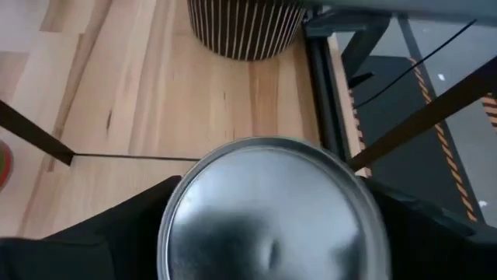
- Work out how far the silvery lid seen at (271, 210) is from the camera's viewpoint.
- 0.078m
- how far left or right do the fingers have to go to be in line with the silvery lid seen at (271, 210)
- Left by 0.003m
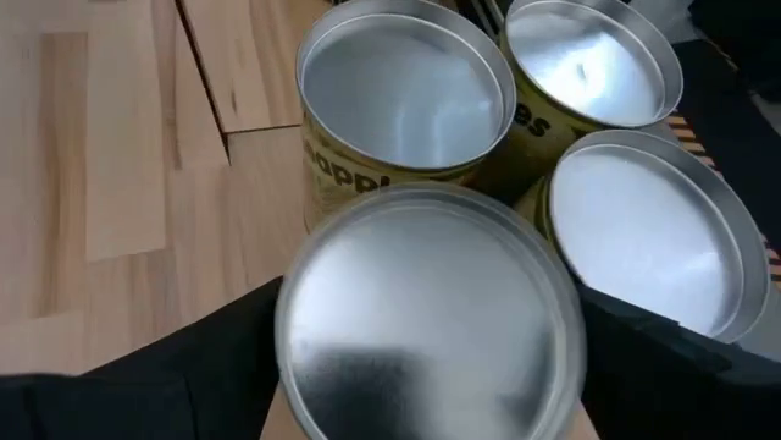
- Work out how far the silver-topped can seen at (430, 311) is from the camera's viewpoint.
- 0.084m
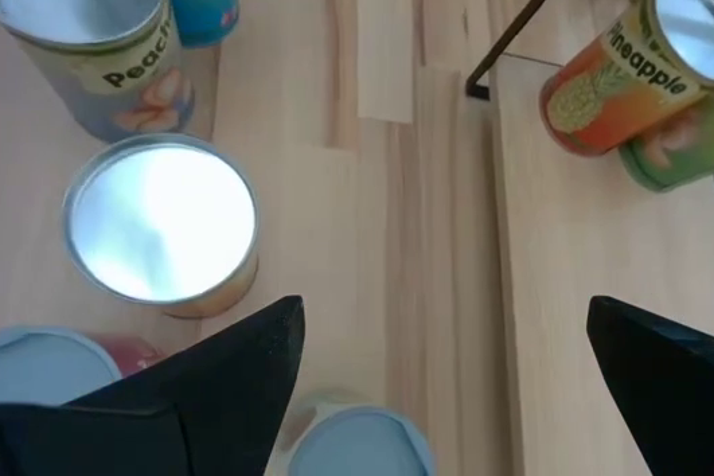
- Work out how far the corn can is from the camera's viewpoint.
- 0.163m
